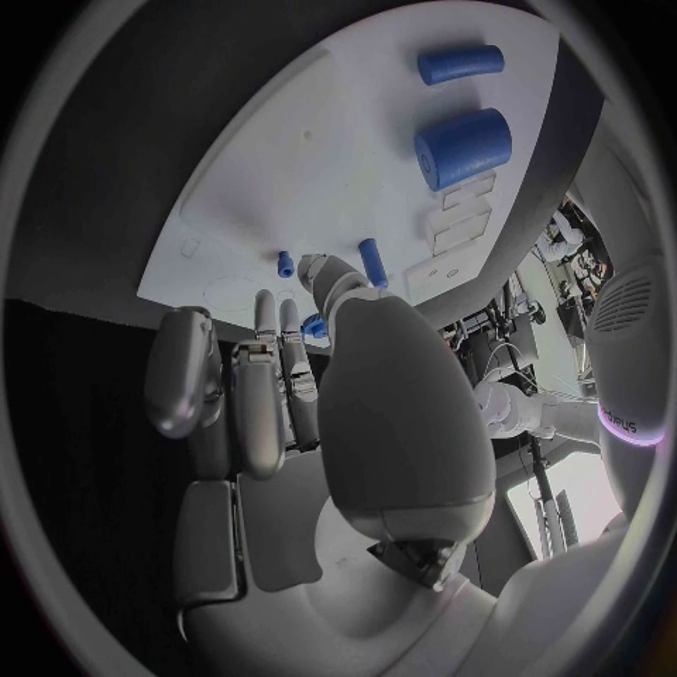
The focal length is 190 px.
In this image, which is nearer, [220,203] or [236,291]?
[220,203]

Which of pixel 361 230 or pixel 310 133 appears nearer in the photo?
pixel 310 133

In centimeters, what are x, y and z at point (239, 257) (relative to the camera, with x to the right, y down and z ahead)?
(-7.9, -5.4, 14.1)

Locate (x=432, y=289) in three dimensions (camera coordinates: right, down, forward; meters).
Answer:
(0.178, -0.070, 0.314)

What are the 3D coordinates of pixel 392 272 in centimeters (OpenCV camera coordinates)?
(7.7, -6.8, 23.7)

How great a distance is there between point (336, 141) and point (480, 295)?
0.596m

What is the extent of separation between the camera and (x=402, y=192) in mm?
130

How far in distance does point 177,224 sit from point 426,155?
0.542ft

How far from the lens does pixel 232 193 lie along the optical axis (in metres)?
0.084

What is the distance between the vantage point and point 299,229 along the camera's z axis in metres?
0.125

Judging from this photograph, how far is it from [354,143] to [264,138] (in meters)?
0.048

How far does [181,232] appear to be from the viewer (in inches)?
3.97

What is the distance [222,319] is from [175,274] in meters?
0.092

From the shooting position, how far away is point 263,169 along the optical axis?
0.264ft

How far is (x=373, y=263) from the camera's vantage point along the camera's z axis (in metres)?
0.149

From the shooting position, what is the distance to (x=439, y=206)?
0.459 ft

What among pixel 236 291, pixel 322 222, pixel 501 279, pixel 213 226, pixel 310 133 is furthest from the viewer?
pixel 501 279

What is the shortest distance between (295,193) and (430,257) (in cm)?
19.8

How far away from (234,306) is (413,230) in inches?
8.17

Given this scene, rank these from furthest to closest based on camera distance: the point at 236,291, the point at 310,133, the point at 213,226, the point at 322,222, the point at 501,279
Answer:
the point at 501,279 → the point at 236,291 → the point at 322,222 → the point at 213,226 → the point at 310,133

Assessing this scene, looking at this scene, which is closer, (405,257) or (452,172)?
(452,172)

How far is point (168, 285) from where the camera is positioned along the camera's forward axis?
0.132 metres

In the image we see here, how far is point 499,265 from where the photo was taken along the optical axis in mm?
321
